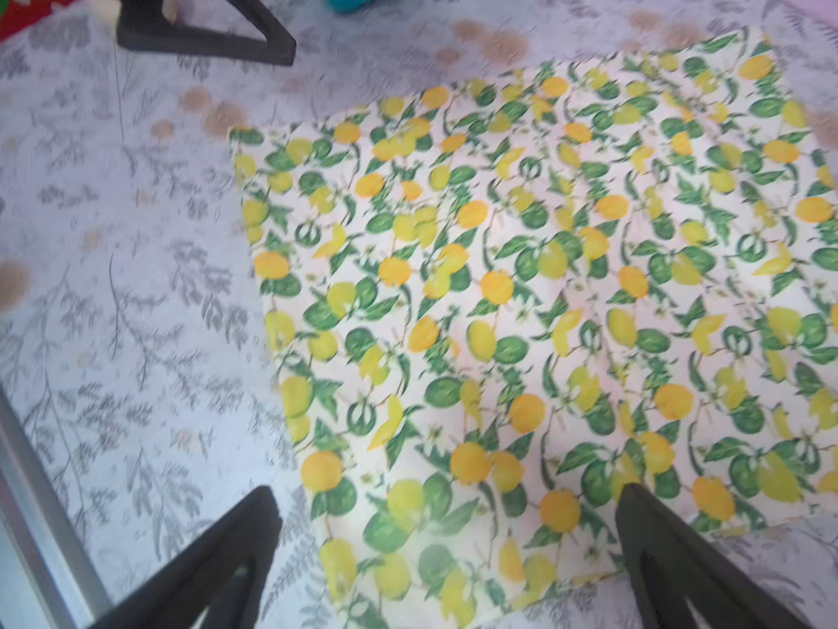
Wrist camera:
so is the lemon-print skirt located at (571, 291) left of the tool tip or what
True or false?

False

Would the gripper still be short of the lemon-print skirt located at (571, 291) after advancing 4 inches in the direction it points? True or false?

True

